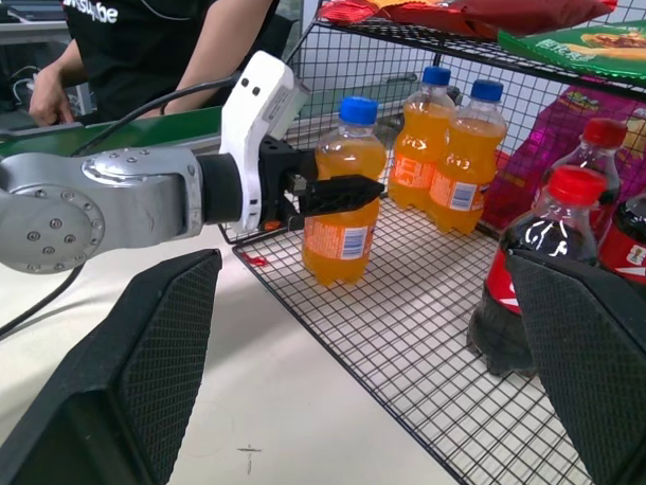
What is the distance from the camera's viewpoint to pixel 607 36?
9.22 inches

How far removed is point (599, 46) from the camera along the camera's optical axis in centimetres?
22.5

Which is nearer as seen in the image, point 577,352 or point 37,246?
point 577,352

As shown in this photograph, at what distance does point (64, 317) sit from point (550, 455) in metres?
0.357

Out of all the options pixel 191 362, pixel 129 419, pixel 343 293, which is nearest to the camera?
pixel 129 419

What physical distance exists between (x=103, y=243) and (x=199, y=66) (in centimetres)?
60.4

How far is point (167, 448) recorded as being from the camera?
70 mm

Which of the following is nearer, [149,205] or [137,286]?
[137,286]

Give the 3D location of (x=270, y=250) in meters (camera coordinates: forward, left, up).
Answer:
(0.411, 0.051, -0.008)

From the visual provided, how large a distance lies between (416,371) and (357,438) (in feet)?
0.240

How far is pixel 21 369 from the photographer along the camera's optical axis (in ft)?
0.914

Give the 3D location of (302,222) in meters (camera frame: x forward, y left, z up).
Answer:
(0.298, 0.015, 0.014)

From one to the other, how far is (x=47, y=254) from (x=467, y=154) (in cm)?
35.9

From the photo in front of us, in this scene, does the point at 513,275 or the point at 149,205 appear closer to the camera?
the point at 513,275

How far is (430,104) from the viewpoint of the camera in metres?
0.441

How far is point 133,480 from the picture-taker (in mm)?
63

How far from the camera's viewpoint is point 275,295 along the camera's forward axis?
14.05 inches

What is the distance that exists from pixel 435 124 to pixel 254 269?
0.243 metres

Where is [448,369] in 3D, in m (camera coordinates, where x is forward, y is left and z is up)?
(0.310, -0.094, -0.094)

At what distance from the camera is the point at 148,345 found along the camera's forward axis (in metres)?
0.065

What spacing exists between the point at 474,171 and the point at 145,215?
31.4 cm

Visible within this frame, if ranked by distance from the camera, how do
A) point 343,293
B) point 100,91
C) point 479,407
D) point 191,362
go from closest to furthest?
point 191,362 < point 479,407 < point 343,293 < point 100,91

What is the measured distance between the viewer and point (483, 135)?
39.8cm
